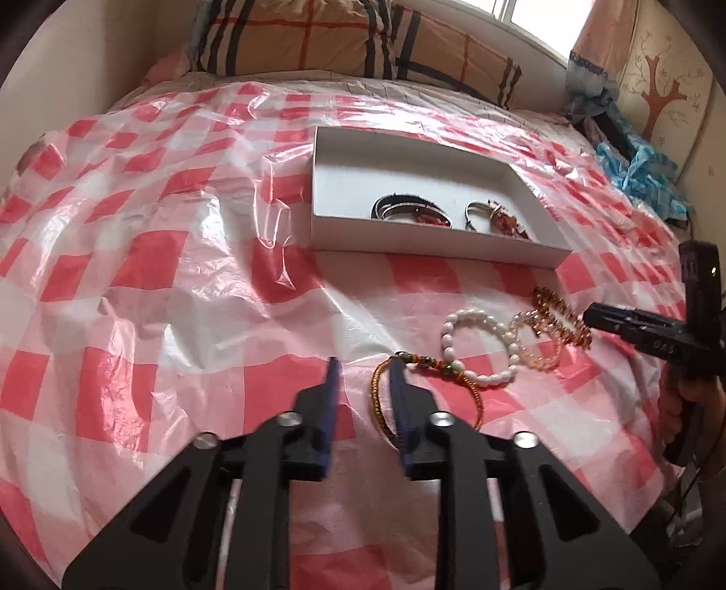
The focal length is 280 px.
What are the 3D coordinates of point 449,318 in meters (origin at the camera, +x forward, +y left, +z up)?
(0.198, -0.065, -0.017)

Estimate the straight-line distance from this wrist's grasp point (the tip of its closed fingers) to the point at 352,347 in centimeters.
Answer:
3.4

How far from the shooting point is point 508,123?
668 mm

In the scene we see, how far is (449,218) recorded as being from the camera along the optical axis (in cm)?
26.3

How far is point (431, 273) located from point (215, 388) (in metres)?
0.180

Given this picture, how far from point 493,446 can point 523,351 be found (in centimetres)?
15.1

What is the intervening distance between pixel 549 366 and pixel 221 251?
10.90 inches

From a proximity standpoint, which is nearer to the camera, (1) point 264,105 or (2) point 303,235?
(2) point 303,235

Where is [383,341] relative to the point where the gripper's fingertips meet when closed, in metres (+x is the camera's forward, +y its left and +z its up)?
(0.045, -0.015, 0.006)

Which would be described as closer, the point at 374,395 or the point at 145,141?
the point at 374,395

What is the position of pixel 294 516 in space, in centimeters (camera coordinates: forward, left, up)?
(9.4, 3.0, -9.9)

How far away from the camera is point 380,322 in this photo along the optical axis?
0.618 ft

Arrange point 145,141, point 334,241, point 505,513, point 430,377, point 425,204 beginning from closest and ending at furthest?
point 505,513 < point 430,377 < point 334,241 < point 425,204 < point 145,141

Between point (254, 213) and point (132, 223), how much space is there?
0.415 feet

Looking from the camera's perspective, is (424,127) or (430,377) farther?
(424,127)

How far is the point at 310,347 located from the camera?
0.538 ft

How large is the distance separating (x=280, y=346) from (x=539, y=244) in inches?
10.19

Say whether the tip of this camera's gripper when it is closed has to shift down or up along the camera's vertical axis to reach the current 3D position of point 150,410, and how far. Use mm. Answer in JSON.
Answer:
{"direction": "down", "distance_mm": 26}

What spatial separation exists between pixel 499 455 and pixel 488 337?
145 mm

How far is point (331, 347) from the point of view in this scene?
0.535 ft

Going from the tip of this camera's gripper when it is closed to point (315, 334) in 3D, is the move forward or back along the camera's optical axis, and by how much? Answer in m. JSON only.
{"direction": "forward", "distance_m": 0.041}

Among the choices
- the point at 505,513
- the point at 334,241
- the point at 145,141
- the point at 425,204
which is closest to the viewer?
the point at 505,513

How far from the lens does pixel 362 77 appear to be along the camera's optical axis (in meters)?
0.674

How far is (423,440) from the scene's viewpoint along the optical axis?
0.236 ft

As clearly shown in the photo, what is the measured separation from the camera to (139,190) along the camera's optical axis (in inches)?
9.00

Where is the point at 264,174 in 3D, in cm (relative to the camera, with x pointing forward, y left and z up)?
(26.7, 10.3, 13.0)

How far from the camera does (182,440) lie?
10.7 cm
